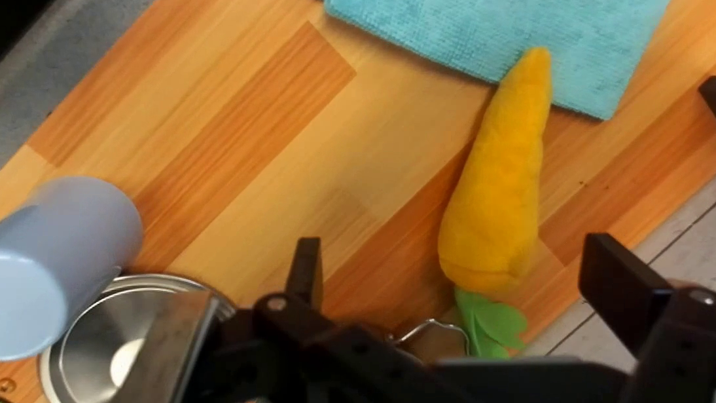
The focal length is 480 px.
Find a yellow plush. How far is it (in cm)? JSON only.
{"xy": [490, 219], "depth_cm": 20.0}
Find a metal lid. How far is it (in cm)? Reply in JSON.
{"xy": [86, 364], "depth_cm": 22.9}
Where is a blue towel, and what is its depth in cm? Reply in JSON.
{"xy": [466, 13], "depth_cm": 20.0}
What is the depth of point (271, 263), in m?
0.230
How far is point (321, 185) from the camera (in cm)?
22.2
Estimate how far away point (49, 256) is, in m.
0.153
